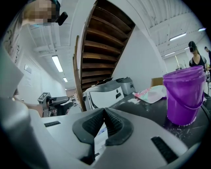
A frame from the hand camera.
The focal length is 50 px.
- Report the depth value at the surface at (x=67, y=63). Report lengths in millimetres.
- About 2039 mm.
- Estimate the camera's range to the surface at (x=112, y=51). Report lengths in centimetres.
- About 128.6 cm.
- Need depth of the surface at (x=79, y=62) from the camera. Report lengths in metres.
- About 1.087 m.
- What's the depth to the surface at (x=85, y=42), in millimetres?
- About 811 mm.
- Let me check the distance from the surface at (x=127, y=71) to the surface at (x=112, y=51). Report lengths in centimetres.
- About 72.2 cm.
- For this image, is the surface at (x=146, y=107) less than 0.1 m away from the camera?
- No.
